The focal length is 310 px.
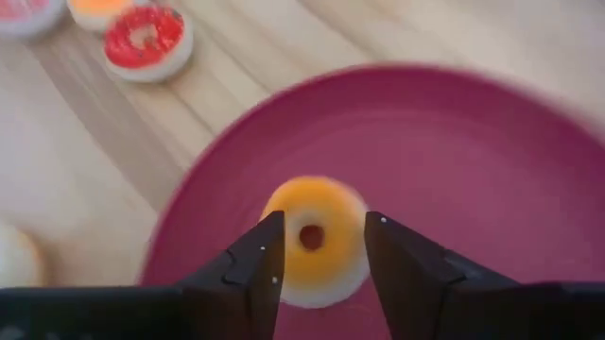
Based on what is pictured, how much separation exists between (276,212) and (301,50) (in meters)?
0.110

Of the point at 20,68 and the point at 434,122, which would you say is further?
the point at 20,68

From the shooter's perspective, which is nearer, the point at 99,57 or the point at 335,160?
the point at 335,160

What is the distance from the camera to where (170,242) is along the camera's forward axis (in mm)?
126

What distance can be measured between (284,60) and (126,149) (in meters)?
0.098

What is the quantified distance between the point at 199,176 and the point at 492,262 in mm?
126

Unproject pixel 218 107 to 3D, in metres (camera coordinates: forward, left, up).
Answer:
(0.167, 0.044, 0.035)

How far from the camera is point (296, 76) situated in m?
0.169

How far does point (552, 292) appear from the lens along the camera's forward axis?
38 mm

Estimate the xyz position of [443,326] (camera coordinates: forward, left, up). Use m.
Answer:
(0.061, -0.029, -0.031)

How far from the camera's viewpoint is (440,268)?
66mm

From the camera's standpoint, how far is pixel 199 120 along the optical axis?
165 millimetres

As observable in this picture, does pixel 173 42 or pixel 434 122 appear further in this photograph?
pixel 173 42

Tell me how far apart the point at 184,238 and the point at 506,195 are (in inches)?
5.33

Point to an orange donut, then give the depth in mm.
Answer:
(312,237), 125 mm

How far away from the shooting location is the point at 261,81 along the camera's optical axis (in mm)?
170

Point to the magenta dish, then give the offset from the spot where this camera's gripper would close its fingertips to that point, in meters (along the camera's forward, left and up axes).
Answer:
(492,161), offset (0.022, -0.071, 0.023)

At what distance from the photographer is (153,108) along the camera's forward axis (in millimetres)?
170

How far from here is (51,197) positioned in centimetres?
15.7
